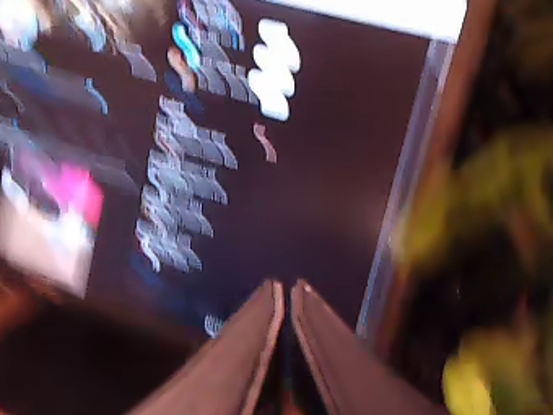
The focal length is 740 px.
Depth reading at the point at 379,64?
0.486 meters.
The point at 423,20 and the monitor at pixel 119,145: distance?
0.253 meters.
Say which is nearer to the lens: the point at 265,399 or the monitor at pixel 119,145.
The point at 265,399.
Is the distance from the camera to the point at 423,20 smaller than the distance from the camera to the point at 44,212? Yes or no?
Yes.
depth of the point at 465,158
0.513 meters.
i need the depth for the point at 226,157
0.543 meters.
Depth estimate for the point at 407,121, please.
0.488 meters.
